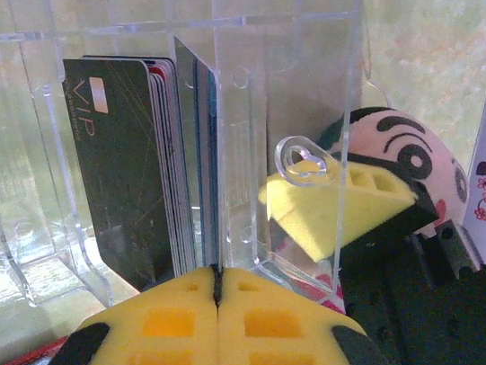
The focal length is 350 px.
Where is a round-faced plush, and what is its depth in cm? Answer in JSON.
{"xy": [385, 133], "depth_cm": 19.9}
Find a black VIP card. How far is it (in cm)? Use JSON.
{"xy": [108, 97], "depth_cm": 11.3}
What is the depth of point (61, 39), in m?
0.146
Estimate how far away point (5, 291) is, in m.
0.159
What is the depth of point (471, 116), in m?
0.418
